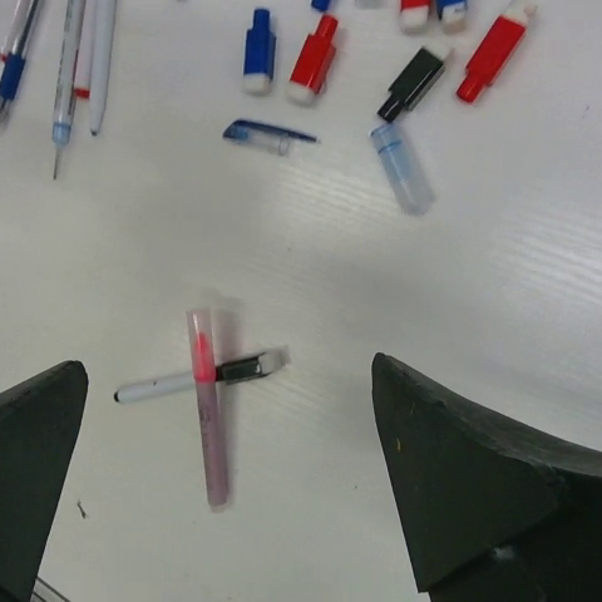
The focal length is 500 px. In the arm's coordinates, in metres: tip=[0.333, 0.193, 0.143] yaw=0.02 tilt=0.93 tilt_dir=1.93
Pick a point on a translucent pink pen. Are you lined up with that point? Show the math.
Translucent pink pen: at (198, 319)
Going straight down, the gripper lands at: (327, 336)
Gap right in the picture: about -0.070 m
Gap up in the picture: about 0.008 m
Picture right, in the arm's axes = (cos(yaw), sin(yaw)) = (cos(0.02), sin(0.02)) = (1.000, 0.020)
Picture up, in the arm's axes = (-sin(yaw), cos(yaw)) = (-0.020, 1.000)
Move = gap right * picture right + gap up * picture up = -0.070 * (1.000, 0.020) + 0.008 * (-0.020, 1.000) = (-0.070, 0.007) m
Goal = tip + move = (0.333, 0.193) + (-0.070, 0.007) = (0.263, 0.200) m
Length of the move = sqrt((-0.070)^2 + 0.007^2) = 0.070 m
Lined up (within 0.02 m)? 0.070 >= 0.02, so no
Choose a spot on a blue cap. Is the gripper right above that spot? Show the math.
Blue cap: at (260, 43)
Going straight down, the gripper lands at: (327, 336)
Gap right in the picture: about -0.027 m
Gap up in the picture: about 0.148 m
Picture right, in the arm's axes = (cos(yaw), sin(yaw)) = (cos(0.02), sin(0.02)) = (1.000, 0.020)
Picture up, in the arm's axes = (-sin(yaw), cos(yaw)) = (-0.020, 1.000)
Move = gap right * picture right + gap up * picture up = -0.027 * (1.000, 0.020) + 0.148 * (-0.020, 1.000) = (-0.030, 0.147) m
Goal = tip + move = (0.333, 0.193) + (-0.030, 0.147) = (0.303, 0.340) m
Length of the move = sqrt((-0.030)^2 + 0.147^2) = 0.150 m
Lined up (within 0.02 m)? 0.150 >= 0.02, so no
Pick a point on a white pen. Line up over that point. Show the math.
White pen: at (104, 72)
Going straight down, the gripper lands at: (327, 336)
Gap right in the picture: about -0.132 m
Gap up in the picture: about 0.157 m
Picture right, in the arm's axes = (cos(yaw), sin(yaw)) = (cos(0.02), sin(0.02)) = (1.000, 0.020)
Picture up, in the arm's axes = (-sin(yaw), cos(yaw)) = (-0.020, 1.000)
Move = gap right * picture right + gap up * picture up = -0.132 * (1.000, 0.020) + 0.157 * (-0.020, 1.000) = (-0.135, 0.154) m
Goal = tip + move = (0.333, 0.193) + (-0.135, 0.154) = (0.198, 0.347) m
Length of the move = sqrt((-0.135)^2 + 0.154^2) = 0.205 m
Lined up already (within 0.02 m)? 0.205 >= 0.02, so no
